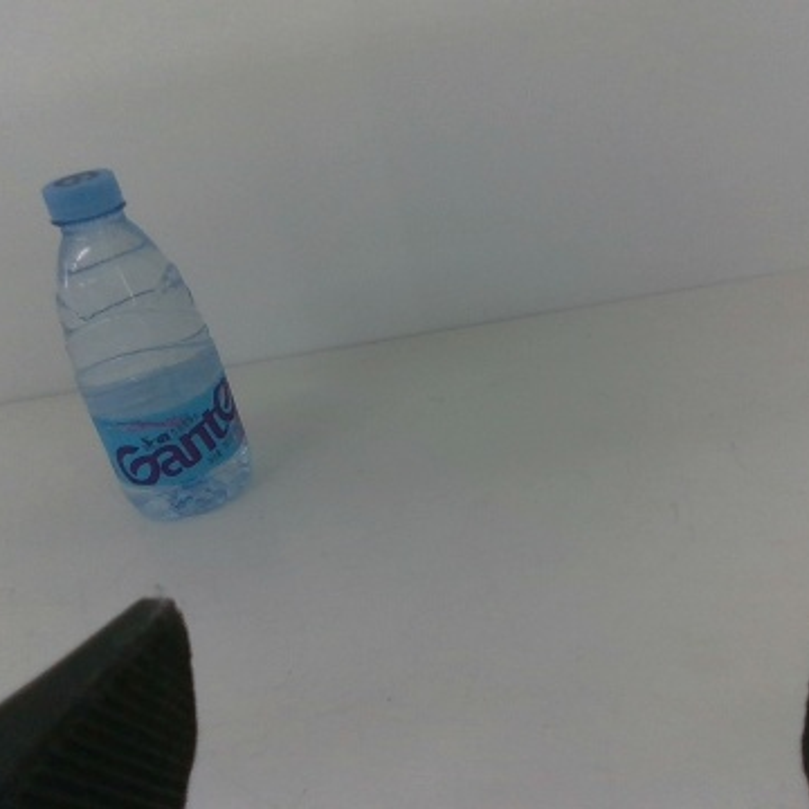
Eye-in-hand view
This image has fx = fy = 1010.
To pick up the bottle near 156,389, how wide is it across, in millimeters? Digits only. 62
